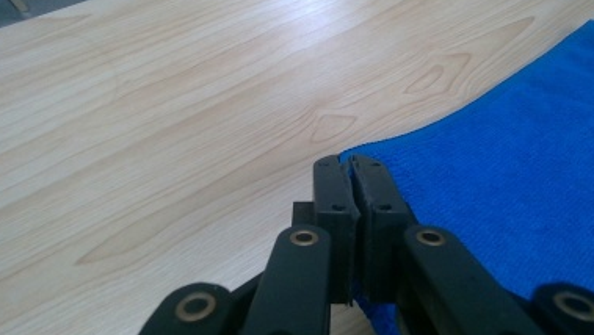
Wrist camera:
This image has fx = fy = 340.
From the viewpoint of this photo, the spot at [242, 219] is 17 centimeters away.
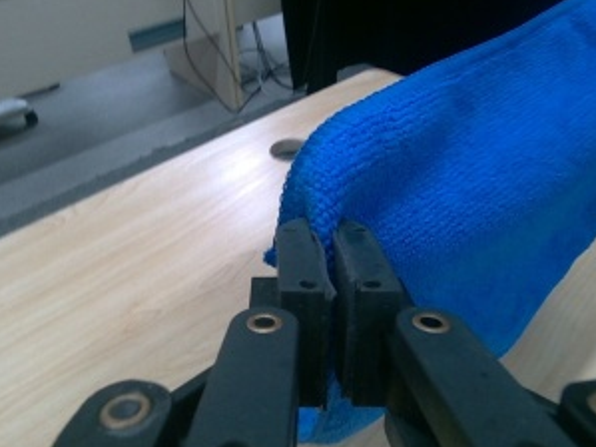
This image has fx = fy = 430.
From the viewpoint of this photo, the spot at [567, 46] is 19 centimeters away.
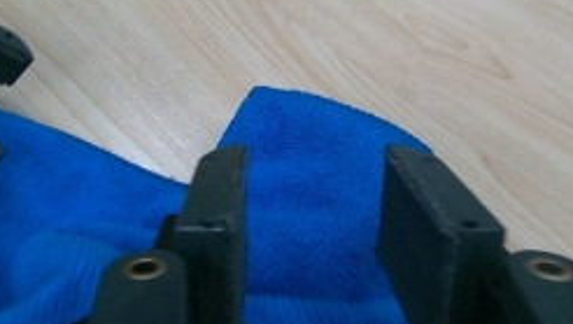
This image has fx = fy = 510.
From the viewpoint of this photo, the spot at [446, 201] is 8 centimeters away.
